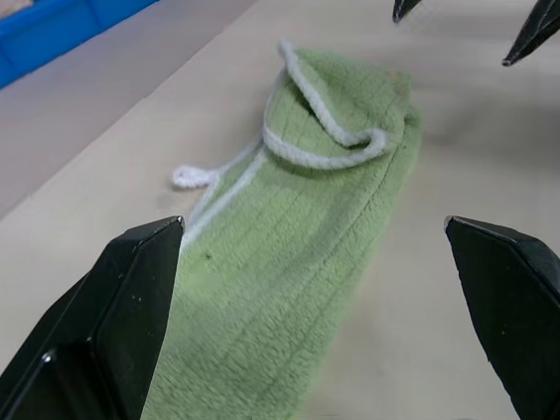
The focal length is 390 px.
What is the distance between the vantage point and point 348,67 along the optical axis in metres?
0.283

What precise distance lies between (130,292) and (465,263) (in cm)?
7.5

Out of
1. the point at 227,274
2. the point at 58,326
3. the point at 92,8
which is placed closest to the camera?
the point at 58,326

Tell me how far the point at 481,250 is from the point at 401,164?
0.198m

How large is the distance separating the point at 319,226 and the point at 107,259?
186 mm

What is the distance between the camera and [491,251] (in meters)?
0.082

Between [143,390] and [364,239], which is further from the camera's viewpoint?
[364,239]

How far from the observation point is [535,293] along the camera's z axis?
6.8cm

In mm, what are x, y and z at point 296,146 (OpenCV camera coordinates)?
(11, -44, 273)

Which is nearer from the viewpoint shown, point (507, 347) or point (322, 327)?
point (507, 347)

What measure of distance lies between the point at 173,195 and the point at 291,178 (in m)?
0.088

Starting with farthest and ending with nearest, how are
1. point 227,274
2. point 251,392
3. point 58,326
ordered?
point 227,274, point 251,392, point 58,326

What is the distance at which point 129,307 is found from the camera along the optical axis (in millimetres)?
68

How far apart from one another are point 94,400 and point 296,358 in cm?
14.3

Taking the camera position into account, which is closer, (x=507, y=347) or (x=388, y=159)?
(x=507, y=347)

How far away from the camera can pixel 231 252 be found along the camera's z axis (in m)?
0.244

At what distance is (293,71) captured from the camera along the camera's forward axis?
28.3cm

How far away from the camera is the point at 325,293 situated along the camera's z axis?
21.7cm

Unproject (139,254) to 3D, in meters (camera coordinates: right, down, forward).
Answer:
(-0.026, 0.008, 0.074)

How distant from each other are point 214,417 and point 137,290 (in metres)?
0.131

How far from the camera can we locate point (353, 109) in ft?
0.916

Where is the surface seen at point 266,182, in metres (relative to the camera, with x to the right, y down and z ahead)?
(-0.009, -0.020, 0.278)

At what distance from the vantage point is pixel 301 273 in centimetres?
22.7
